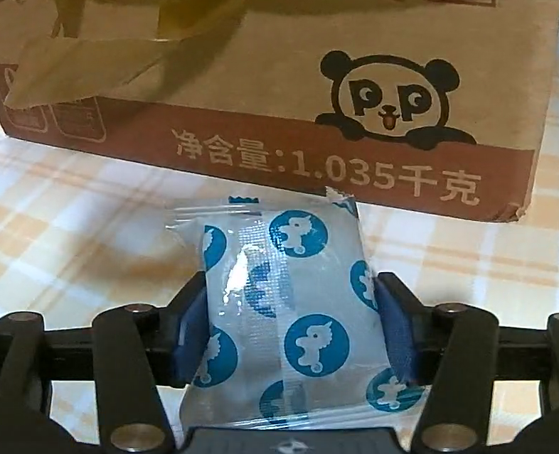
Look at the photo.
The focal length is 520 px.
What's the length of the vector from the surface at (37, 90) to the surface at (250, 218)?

Approximately 9.3 centimetres.

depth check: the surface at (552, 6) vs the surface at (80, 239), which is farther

The surface at (80, 239).

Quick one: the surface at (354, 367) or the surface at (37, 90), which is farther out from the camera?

The surface at (37, 90).

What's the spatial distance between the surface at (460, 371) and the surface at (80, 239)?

Approximately 18.2 centimetres.

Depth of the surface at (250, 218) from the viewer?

Approximately 14.0 centimetres.

